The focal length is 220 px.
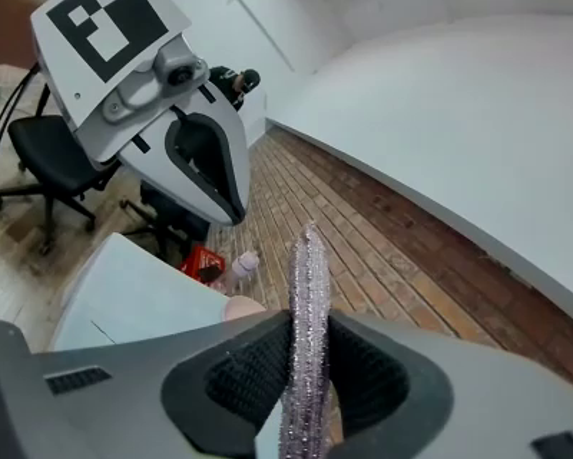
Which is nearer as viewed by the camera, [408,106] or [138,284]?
[138,284]

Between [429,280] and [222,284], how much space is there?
0.923 metres

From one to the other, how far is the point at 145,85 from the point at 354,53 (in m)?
2.893

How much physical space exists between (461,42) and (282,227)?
1.599 m

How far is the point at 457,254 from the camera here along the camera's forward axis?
0.507 m

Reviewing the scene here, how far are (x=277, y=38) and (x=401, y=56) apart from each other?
75.13 inches

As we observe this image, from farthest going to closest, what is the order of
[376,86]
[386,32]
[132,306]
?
1. [386,32]
2. [376,86]
3. [132,306]

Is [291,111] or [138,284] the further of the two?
[291,111]

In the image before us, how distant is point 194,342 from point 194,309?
1.940ft

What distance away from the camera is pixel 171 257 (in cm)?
170.4

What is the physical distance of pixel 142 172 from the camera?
13.5 centimetres

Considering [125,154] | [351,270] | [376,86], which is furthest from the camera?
[376,86]

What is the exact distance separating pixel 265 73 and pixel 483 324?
3.143 m

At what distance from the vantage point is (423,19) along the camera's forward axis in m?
1.239

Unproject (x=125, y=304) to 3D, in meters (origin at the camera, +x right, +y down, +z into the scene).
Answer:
(-0.358, 0.174, 0.427)

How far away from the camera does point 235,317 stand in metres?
0.691

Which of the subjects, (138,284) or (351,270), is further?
(351,270)

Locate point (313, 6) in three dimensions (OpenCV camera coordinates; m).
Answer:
(0.288, -3.002, 2.043)

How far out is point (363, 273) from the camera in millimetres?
689

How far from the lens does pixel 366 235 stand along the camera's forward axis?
2.515ft

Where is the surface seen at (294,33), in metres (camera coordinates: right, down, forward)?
(0.047, -2.586, 2.220)

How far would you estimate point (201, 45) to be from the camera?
2.039 meters

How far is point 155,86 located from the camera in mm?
115
